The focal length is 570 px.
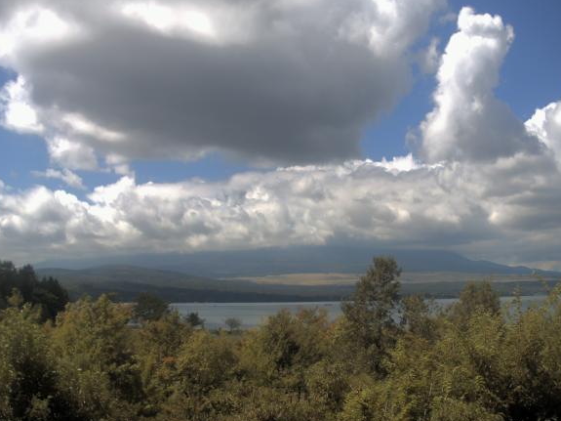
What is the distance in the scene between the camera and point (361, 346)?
118 ft

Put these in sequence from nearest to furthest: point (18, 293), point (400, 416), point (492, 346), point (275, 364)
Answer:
point (400, 416) → point (492, 346) → point (275, 364) → point (18, 293)

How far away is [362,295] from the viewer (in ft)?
126

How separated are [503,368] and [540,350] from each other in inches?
43.9

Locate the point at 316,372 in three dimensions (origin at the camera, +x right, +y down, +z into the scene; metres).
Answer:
(0.93, 4.17, 14.56)

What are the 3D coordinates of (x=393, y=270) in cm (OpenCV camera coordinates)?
(780, 412, 3913)

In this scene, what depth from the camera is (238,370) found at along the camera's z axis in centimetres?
2694

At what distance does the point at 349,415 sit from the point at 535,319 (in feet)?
19.0

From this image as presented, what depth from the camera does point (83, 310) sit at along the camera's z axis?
37053 millimetres

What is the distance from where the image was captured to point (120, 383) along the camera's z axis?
23.2 m

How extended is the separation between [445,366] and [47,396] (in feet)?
31.0

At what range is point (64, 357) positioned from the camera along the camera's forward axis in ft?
57.0

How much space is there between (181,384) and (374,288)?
20.4 m

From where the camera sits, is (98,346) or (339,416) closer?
(339,416)

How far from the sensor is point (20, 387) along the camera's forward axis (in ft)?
41.7

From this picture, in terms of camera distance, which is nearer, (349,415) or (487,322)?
(349,415)

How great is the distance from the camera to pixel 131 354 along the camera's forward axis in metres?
28.5

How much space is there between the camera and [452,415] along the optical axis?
39.1 feet

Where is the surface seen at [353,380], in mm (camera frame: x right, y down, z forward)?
(1916, 4453, 14838)

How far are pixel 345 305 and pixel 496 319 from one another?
2383 cm

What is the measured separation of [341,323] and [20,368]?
27.8 metres

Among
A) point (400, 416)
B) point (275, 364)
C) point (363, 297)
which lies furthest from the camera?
point (363, 297)

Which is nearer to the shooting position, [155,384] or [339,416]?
[339,416]
